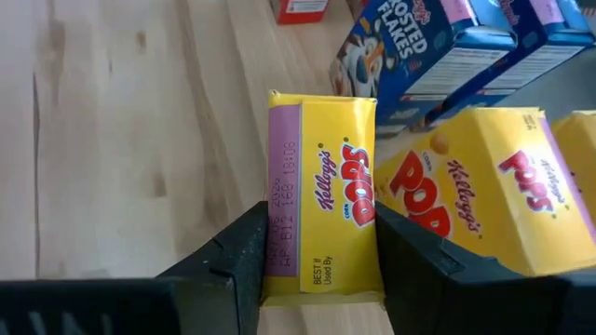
I want to know how far the spot at (575, 151) is from the camera. (Unit: cm) Answer in a sentence.
Answer: Seen from the camera, the spot at (575, 151) lies at a depth of 14.3 cm.
camera to the spot at (307, 115) distance pls
(Unit: cm) Answer in a sentence.
Answer: Seen from the camera, the spot at (307, 115) lies at a depth of 9.8 cm.
What's the distance from my viewpoint to the spot at (120, 148)? (Unit: cm) Answer in a sentence.
Answer: The z-distance from the camera to the spot at (120, 148) is 24.2 cm.
I'd like the distance from the camera to the spot at (259, 237). (Unit: cm) Answer in a sentence.
Answer: Relative to the camera, the spot at (259, 237) sits at a depth of 8.1 cm.
Which one is closer to the lens, the spot at (413, 272) or the spot at (169, 287), in this image? Answer in a sentence.
Answer: Between the spot at (169, 287) and the spot at (413, 272), the nearer to the camera turns out to be the spot at (169, 287).
Estimate, in the real 3D scene, the distance from the spot at (413, 272) to the spot at (169, 287). (Unit: cm) Answer in a sentence.
Answer: The spot at (413, 272) and the spot at (169, 287) are 5.7 cm apart.
